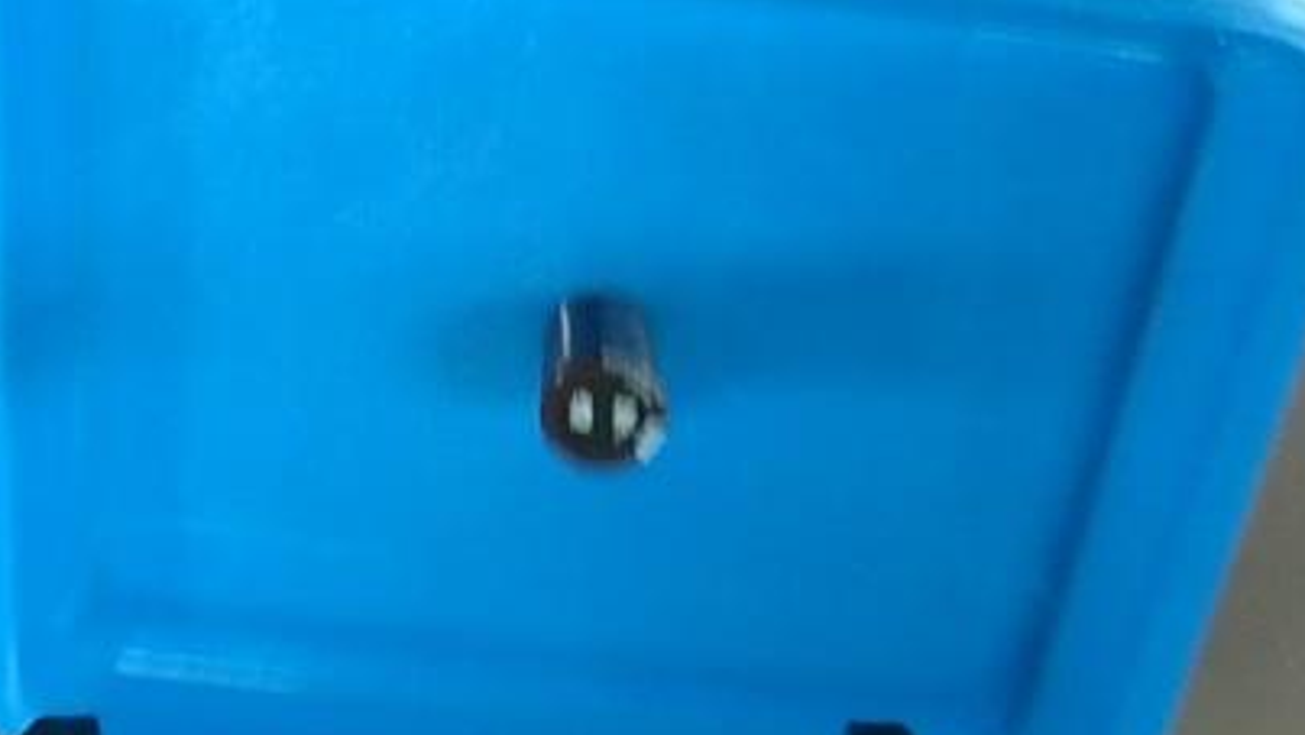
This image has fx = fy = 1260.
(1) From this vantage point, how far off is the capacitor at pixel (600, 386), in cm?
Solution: 29.1
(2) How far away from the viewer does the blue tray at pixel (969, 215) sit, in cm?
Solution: 32.7
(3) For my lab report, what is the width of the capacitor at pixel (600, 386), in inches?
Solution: 1.0
